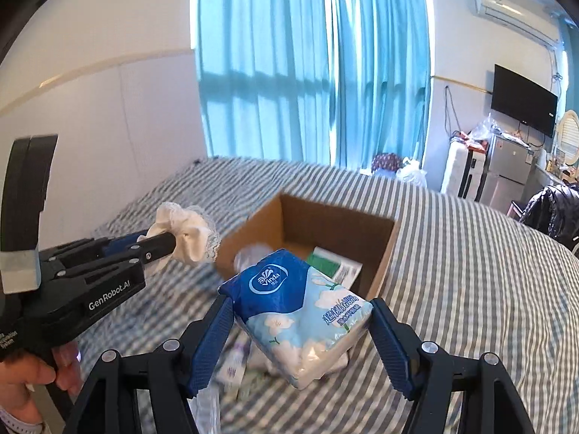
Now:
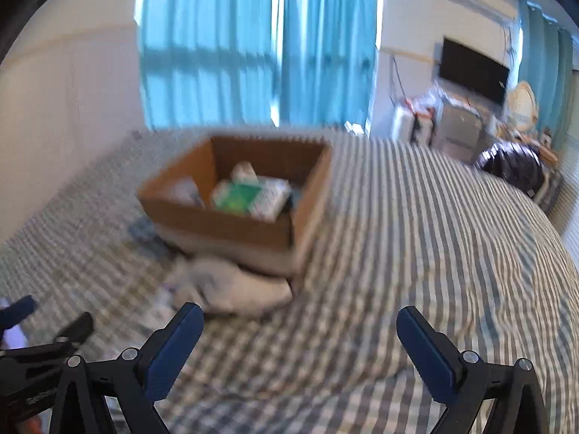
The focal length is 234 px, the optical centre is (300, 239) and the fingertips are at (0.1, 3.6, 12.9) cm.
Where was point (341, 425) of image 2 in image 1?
out of view
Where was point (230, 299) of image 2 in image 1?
[298, 365]
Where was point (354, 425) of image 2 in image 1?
out of view
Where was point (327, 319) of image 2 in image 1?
[373, 385]
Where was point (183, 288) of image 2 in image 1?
[254, 348]
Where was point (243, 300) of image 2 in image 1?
[308, 363]
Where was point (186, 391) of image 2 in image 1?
[250, 433]
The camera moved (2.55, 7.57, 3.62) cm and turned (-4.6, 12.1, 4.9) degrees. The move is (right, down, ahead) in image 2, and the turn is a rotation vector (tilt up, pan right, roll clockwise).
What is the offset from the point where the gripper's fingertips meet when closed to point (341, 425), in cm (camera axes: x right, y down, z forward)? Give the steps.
In image 1: out of view, so can't triangulate
Depth by eye ≈ 14.2 cm
Right of the camera ≈ 3.3 cm
Down from the camera ≈ 15.0 cm
From the fingertips = (right, down, depth) - fingertips = (3.3, 15.0, 14.2) - (0.1, 3.6, 12.9) = (3.2, 11.4, 1.3) cm
Between the fingers? no
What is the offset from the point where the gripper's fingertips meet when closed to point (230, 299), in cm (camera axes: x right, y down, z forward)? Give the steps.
In image 1: (298, 365)
Lens distortion: too large to triangulate
Depth by eye ≈ 22.5 cm
Right of the camera ≈ -7.2 cm
Down from the camera ≈ 6.1 cm
From the fingertips = (right, down, depth) - fingertips = (-7.2, 6.1, 22.5) - (0.1, 3.6, 12.9) = (-7.3, 2.5, 9.6) cm
Between the fingers? no
